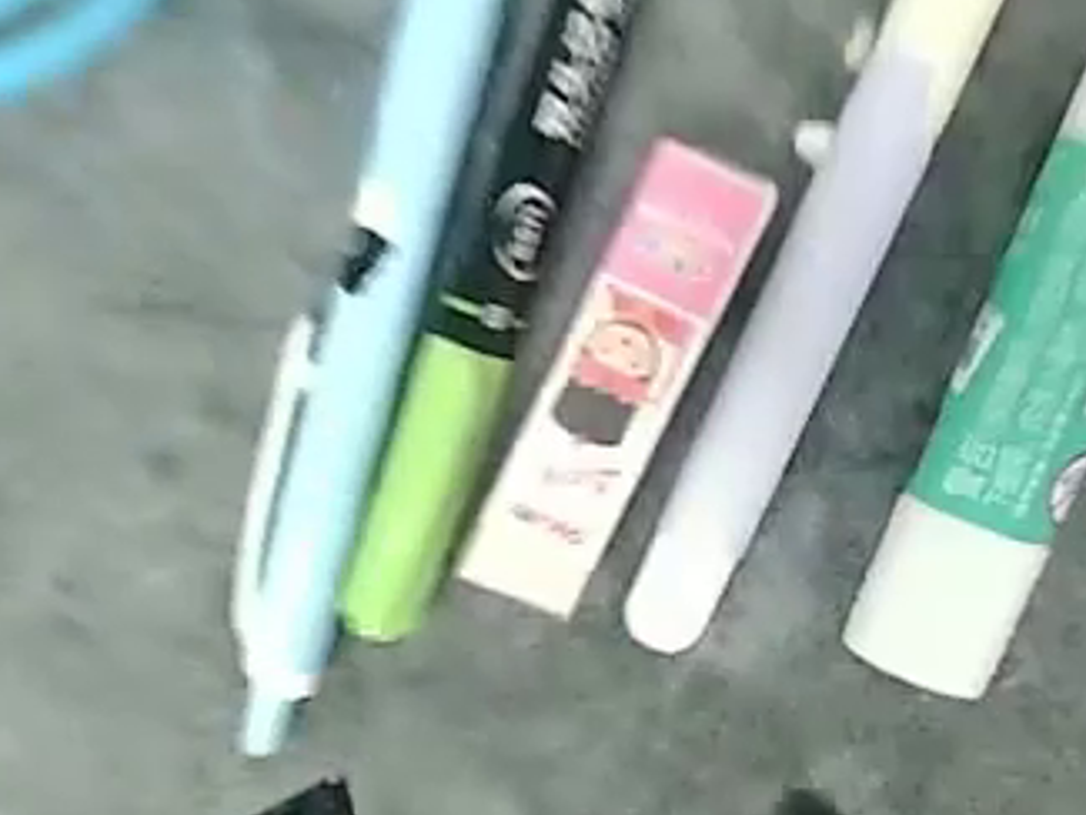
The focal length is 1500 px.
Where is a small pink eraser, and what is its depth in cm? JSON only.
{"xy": [686, 235], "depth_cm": 18.7}
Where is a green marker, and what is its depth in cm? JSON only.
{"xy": [502, 242], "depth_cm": 19.2}
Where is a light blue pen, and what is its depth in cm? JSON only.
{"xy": [345, 352], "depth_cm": 19.7}
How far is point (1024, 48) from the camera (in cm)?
19.4
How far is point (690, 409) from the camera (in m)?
0.204
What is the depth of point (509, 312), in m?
0.194
